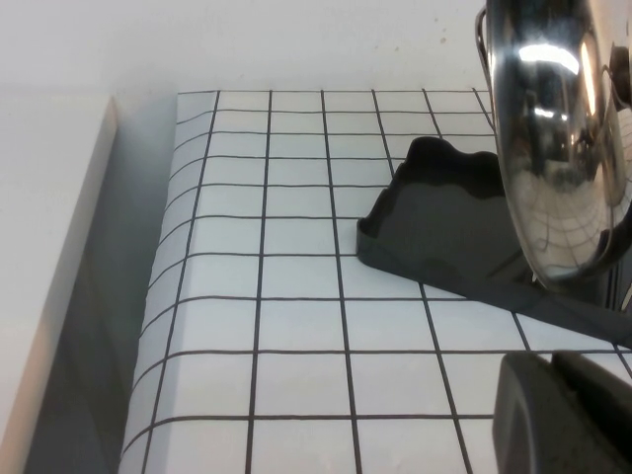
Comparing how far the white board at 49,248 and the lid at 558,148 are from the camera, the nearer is the lid.
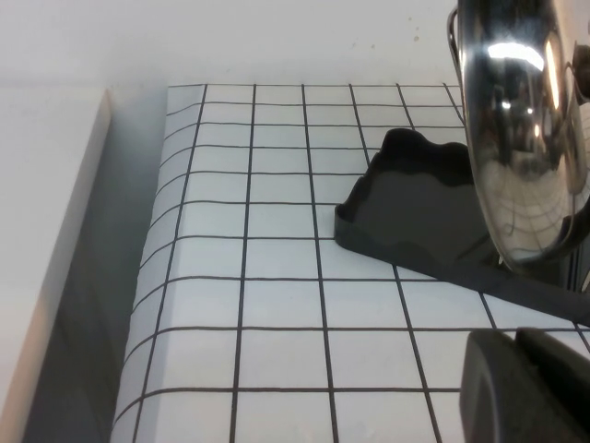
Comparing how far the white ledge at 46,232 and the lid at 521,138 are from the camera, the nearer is the lid.
